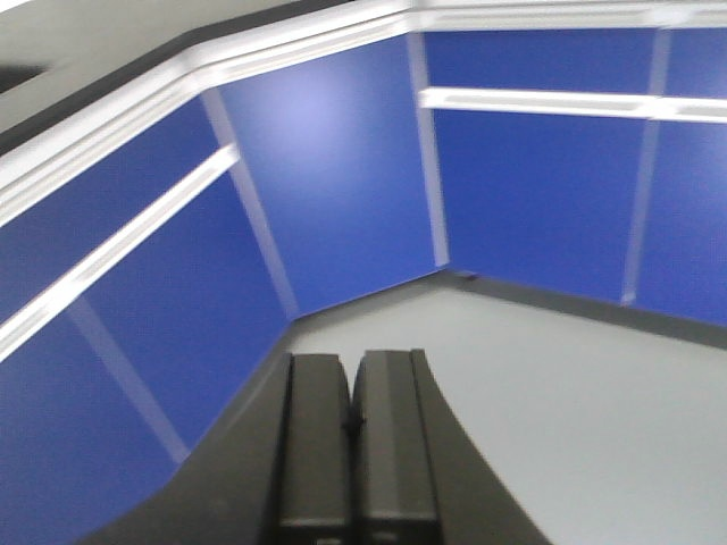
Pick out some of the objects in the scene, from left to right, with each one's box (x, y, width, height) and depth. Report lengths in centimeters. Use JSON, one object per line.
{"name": "blue cabinet", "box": [0, 99, 217, 223], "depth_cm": 74.2}
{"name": "blue cabinet", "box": [0, 315, 175, 230], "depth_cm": 83.9}
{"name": "blue cabinet", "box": [85, 174, 202, 273], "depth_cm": 101.6}
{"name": "blue cabinet", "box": [222, 37, 213, 276], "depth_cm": 108.7}
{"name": "blue cabinet", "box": [426, 30, 229, 63], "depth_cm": 89.3}
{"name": "blue cabinet", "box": [435, 111, 208, 191], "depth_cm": 109.4}
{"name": "blue cabinet", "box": [636, 123, 91, 202], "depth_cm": 102.7}
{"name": "blue cabinet", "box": [666, 28, 61, 70], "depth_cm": 81.9}

